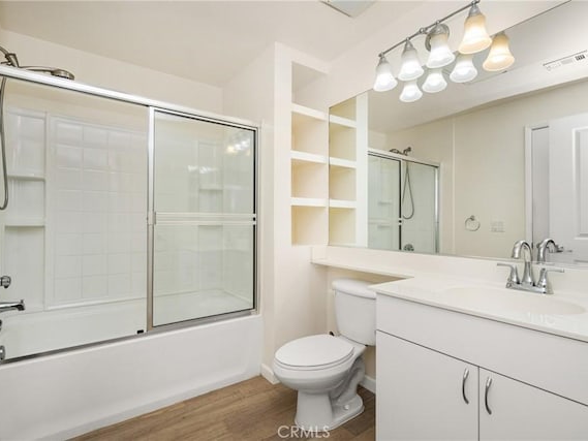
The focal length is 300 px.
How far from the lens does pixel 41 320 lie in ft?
6.98

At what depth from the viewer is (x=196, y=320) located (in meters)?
2.04

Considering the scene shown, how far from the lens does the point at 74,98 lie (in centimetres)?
227

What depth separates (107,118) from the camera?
2.43m

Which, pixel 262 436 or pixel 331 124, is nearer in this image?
pixel 262 436

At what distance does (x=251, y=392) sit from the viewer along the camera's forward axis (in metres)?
1.99

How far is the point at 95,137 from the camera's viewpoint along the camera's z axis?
7.94 feet

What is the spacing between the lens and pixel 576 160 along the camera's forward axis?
125cm

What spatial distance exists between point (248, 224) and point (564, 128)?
1.88 metres

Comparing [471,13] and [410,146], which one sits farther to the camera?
[410,146]

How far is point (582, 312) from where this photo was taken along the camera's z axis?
1053 mm

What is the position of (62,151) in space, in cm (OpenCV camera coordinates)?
(-175, -52, 230)

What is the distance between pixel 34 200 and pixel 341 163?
228 centimetres

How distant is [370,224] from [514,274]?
3.20 feet

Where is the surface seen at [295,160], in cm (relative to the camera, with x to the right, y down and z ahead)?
(1, -48, 242)

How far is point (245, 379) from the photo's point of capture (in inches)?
84.4

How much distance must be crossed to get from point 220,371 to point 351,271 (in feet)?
3.75

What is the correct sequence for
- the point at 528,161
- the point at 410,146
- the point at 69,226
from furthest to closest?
the point at 69,226 → the point at 410,146 → the point at 528,161

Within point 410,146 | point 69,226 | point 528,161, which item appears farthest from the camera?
point 69,226

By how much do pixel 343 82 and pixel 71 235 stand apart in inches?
94.7

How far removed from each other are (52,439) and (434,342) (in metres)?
1.93

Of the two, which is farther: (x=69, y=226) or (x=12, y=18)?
(x=69, y=226)

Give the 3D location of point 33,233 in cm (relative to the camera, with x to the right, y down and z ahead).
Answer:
(-188, 10, 219)
